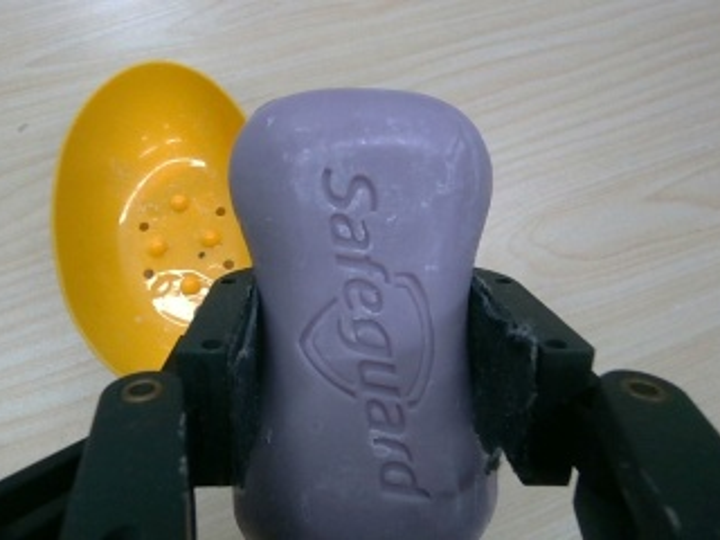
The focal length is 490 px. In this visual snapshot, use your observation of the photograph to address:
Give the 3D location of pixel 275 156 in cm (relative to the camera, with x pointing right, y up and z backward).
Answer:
(-1.4, 1.9, -8.0)

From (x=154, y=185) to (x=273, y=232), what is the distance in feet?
0.438

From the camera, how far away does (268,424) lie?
85 millimetres

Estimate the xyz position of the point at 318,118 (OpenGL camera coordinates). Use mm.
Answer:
(-7, 25, -80)

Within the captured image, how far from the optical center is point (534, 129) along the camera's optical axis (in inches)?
10.43

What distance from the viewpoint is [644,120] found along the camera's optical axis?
281 mm

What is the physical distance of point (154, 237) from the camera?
0.189m

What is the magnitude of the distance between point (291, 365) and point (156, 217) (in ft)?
0.443

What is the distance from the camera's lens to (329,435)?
81mm

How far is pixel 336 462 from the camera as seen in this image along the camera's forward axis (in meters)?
0.081

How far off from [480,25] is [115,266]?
0.236 meters

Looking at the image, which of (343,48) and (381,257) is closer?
(381,257)

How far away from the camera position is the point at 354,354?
0.082 m

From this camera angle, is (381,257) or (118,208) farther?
(118,208)

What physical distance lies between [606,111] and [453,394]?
0.820 feet

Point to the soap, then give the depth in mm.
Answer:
(363, 304), 82 mm

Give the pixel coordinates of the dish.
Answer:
(147, 212)

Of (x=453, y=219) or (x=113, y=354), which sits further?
(x=113, y=354)

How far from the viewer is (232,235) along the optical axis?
0.196m
